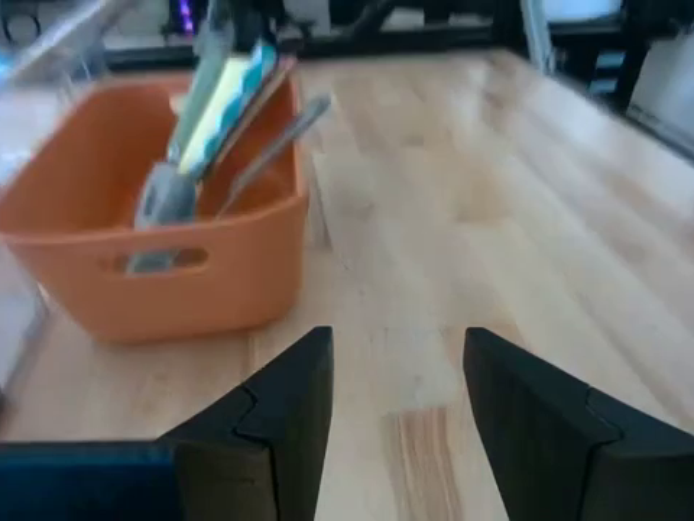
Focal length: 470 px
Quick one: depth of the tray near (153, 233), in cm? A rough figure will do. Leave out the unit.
19
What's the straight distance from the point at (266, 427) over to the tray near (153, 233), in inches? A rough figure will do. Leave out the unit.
6
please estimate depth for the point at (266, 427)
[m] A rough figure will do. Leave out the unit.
0.06
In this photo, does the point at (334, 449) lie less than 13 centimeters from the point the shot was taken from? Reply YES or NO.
NO
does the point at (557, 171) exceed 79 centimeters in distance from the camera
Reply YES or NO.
NO
